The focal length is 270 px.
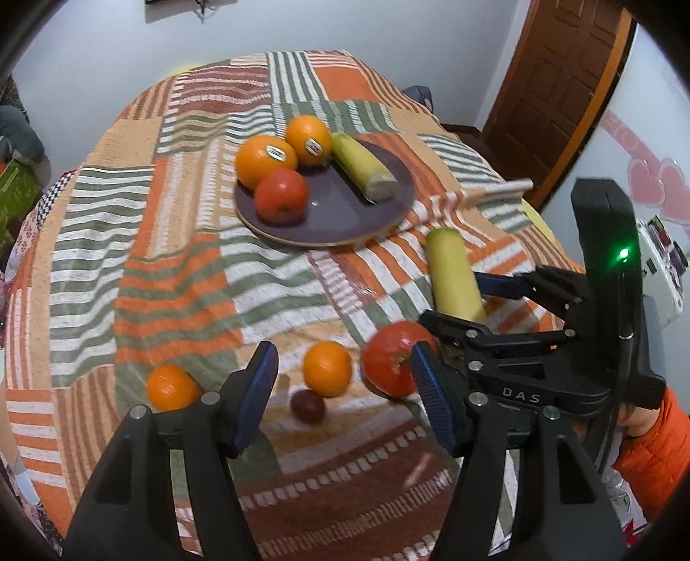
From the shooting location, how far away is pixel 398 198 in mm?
260

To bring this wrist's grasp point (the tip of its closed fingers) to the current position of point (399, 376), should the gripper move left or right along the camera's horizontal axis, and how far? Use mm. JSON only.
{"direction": "right", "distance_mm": 29}

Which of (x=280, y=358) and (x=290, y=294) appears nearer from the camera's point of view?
(x=280, y=358)

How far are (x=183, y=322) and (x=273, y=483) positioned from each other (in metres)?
0.134

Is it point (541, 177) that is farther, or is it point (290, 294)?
point (541, 177)

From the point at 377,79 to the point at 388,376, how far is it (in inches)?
26.22

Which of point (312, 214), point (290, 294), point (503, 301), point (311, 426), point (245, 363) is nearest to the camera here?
point (311, 426)

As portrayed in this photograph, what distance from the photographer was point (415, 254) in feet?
0.742

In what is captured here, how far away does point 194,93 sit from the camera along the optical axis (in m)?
0.329

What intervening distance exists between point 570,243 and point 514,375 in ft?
4.359

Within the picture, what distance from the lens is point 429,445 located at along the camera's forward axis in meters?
0.128

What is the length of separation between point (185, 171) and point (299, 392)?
1.049ft

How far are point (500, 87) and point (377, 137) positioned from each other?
200.6cm

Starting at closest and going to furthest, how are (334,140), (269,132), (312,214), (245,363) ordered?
(245,363) < (312,214) < (334,140) < (269,132)

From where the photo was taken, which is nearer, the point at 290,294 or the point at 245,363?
the point at 245,363

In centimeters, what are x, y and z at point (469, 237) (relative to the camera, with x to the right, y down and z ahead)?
(13.1, -4.3, 25.8)

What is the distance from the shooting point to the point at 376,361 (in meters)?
0.144

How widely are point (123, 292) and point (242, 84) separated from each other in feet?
1.460

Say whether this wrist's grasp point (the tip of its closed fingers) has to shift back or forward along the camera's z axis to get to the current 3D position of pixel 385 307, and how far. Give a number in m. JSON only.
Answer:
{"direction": "forward", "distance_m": 0.065}

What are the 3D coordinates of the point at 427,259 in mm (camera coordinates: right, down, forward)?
(70, -17, 222)

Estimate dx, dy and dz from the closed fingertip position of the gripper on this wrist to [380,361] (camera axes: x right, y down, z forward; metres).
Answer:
(0.019, 0.012, 0.012)

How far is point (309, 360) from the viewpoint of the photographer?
0.485 ft

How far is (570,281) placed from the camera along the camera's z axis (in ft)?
0.483

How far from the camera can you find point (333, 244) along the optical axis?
0.711 feet

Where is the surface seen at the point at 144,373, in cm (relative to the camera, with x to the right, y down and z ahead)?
(-14.5, 6.8, 14.0)

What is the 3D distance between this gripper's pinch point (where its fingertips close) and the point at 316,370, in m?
0.027

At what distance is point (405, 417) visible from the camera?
0.445 ft
